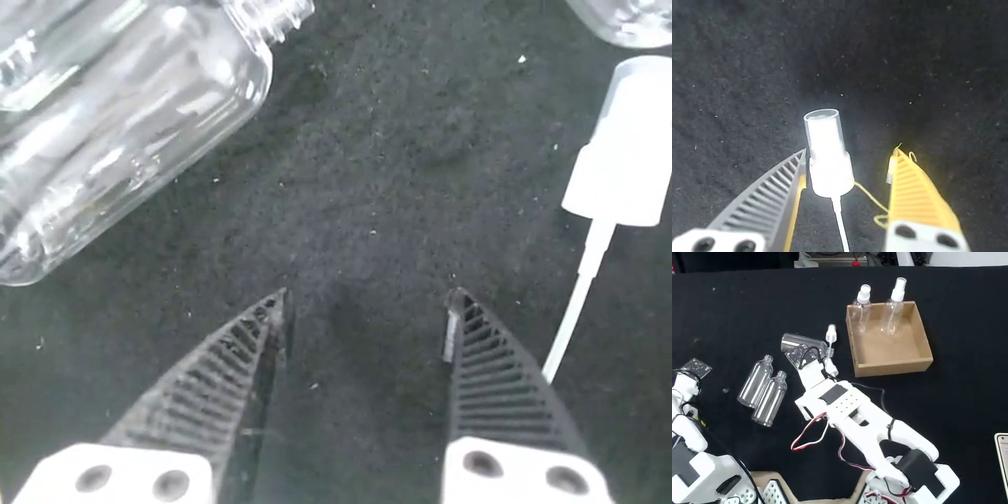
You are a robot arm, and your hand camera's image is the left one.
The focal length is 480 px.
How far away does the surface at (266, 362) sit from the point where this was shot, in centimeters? 11.1 cm.
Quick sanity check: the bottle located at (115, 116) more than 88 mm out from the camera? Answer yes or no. Yes.
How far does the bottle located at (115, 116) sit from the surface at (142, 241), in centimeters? 3.8 cm.
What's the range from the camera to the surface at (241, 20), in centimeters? 13.6 cm.
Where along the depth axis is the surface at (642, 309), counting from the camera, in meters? 0.139 m.
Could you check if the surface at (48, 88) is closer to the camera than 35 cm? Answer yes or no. Yes.
